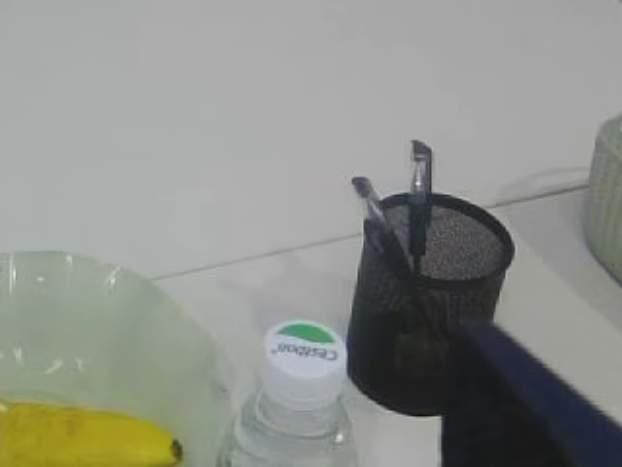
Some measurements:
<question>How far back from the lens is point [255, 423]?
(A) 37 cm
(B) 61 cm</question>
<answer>(A)</answer>
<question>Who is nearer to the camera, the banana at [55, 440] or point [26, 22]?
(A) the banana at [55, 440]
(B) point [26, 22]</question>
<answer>(A)</answer>
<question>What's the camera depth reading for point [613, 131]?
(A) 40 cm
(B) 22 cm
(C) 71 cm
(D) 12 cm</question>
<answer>(C)</answer>
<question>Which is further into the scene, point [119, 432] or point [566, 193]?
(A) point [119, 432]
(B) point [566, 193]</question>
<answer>(B)</answer>
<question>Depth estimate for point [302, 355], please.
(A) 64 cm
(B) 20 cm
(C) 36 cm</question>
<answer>(C)</answer>
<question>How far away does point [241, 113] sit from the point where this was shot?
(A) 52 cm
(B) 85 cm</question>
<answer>(B)</answer>
